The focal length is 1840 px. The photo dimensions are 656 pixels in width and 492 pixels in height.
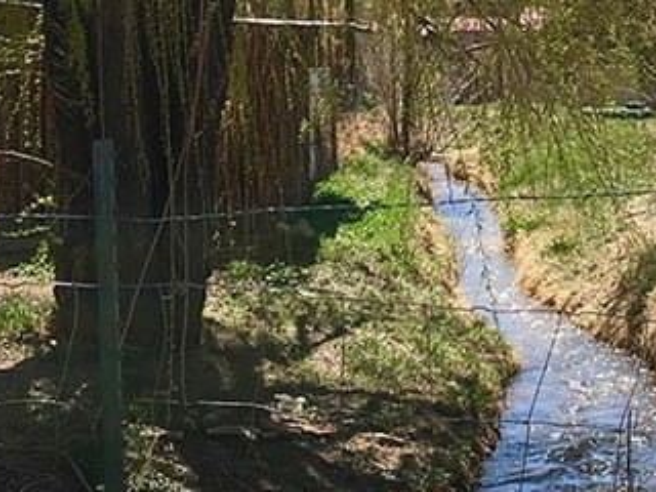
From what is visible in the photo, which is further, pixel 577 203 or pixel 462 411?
pixel 462 411

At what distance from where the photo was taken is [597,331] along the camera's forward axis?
1193 cm

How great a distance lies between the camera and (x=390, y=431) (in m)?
7.91

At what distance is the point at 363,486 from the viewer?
7208mm

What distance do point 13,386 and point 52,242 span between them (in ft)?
3.04

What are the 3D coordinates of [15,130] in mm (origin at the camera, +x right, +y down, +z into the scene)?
(-1392, -517, 8299)

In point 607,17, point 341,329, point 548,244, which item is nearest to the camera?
point 607,17

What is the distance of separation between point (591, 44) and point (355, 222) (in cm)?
816

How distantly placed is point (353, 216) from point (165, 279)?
323 inches

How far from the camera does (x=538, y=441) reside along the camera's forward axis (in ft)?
29.8

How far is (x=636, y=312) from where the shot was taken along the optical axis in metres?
11.6

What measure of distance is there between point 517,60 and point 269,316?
11.5 ft

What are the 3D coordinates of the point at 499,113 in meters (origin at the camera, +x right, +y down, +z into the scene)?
(0.64, -0.49, 6.81)

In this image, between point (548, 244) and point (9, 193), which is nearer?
point (9, 193)

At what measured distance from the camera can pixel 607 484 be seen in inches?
312

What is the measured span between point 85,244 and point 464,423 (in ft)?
6.83

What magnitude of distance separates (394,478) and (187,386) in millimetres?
1019

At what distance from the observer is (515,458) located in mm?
8672

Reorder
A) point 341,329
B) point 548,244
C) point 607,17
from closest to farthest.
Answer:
point 607,17 < point 341,329 < point 548,244

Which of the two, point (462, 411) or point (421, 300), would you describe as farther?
point (421, 300)

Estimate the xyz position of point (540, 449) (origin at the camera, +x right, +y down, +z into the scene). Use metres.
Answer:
(1.03, 1.00, 8.91)

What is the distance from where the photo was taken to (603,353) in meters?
11.4

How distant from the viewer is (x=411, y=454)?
306 inches
